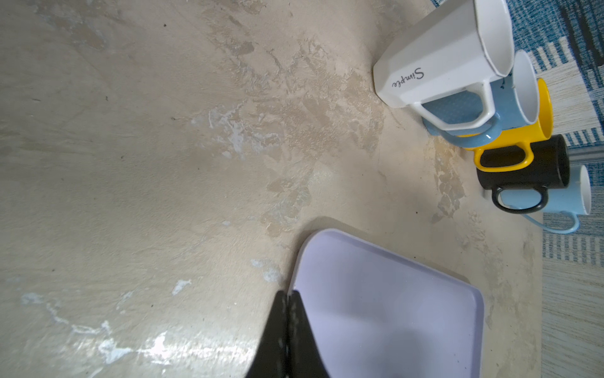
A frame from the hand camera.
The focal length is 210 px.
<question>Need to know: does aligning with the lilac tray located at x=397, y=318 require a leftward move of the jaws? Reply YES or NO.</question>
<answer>NO</answer>
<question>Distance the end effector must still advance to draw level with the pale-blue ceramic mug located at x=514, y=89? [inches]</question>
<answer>7.0 in</answer>
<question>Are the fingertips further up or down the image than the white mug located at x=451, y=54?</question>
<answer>down</answer>
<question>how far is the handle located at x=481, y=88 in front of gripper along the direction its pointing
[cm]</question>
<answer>14.6 cm</answer>
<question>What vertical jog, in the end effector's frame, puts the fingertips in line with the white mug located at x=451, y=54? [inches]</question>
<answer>up 3.9 in</answer>
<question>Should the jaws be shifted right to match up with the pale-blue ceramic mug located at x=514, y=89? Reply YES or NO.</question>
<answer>YES</answer>
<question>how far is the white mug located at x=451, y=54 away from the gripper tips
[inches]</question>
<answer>9.0 in</answer>
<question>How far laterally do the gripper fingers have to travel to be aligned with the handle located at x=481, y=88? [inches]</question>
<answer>right 6.8 in</answer>
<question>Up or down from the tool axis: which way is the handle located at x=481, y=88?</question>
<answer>up</answer>
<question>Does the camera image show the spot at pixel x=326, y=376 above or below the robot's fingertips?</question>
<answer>below</answer>
